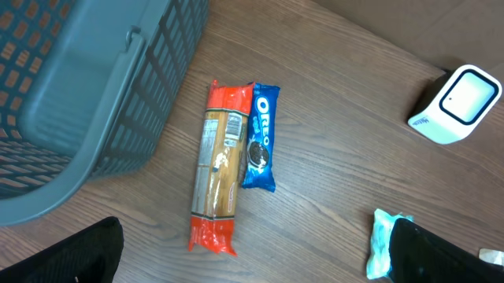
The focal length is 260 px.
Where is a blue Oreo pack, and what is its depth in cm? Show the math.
Location: (260, 179)
Edges: (258, 187), (267, 86)
Size in pixels = √((267 − 258)² + (187 − 86)²) = 101 px
Physical size ≈ 18.3 cm
Depth = focal length × physical size ÷ size in pixels = 260 × 18.3 ÷ 101 = 47.1 cm
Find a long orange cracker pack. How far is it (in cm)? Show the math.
Location: (230, 98)
Edges: (211, 250), (228, 87)
Size in pixels = √((228 − 211)² + (250 − 87)²) = 164 px
Physical size ≈ 27.1 cm
Depth = focal length × physical size ÷ size in pixels = 260 × 27.1 ÷ 164 = 43.0 cm
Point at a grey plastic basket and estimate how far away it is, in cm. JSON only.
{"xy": [97, 53], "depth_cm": 47.2}
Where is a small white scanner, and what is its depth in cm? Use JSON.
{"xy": [462, 94], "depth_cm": 44.7}
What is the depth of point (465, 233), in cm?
48.7
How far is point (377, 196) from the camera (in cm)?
48.5
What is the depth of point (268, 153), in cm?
44.8
